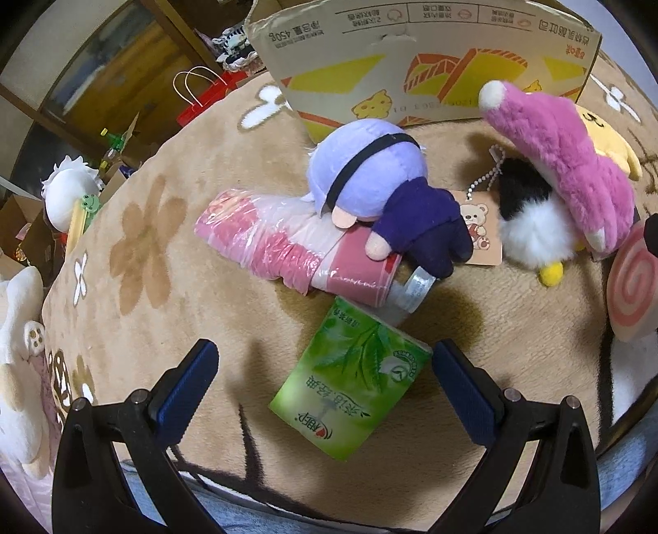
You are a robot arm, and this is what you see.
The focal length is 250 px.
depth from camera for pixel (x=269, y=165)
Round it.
About 19 centimetres.
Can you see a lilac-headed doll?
yes
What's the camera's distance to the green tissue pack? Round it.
Depth: 10 centimetres.
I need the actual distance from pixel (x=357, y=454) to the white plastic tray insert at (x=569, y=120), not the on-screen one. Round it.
No white plastic tray insert in view, so I can't say.
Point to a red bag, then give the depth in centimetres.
(x=205, y=95), 56 centimetres
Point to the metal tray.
This photo doesn't show any metal tray.
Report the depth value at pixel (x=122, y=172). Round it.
56 centimetres from the camera.
